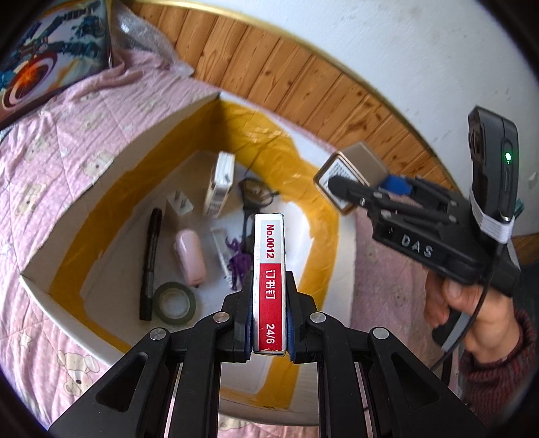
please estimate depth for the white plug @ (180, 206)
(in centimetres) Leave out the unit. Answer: 21.8
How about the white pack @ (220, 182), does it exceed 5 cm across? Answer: No.
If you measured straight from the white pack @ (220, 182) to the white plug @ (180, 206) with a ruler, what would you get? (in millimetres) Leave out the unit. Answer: 53
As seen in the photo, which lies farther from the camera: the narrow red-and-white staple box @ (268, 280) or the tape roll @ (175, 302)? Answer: tape roll
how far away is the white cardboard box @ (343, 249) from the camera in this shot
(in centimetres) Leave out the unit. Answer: 20.5
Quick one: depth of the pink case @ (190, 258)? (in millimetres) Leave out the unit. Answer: 201
